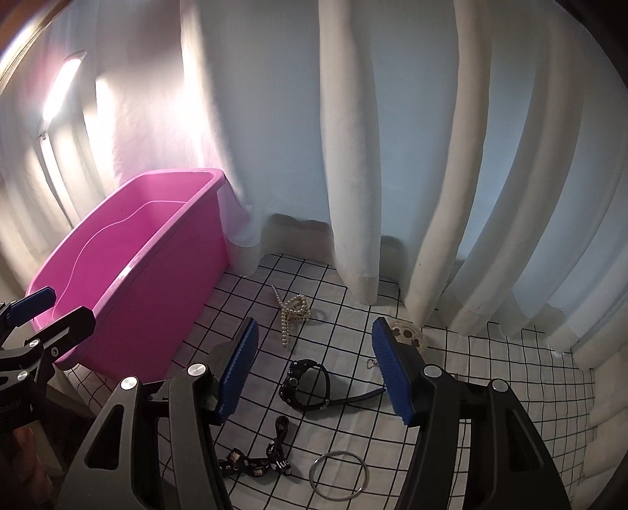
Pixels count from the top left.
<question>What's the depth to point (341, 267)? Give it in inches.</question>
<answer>15in</answer>
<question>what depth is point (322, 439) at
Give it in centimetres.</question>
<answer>25cm</answer>
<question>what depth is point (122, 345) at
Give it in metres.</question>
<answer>0.20m</answer>
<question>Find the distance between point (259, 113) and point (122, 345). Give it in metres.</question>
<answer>0.34m</answer>
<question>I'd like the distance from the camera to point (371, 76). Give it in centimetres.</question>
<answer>16cm</answer>
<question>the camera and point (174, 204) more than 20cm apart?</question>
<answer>yes</answer>
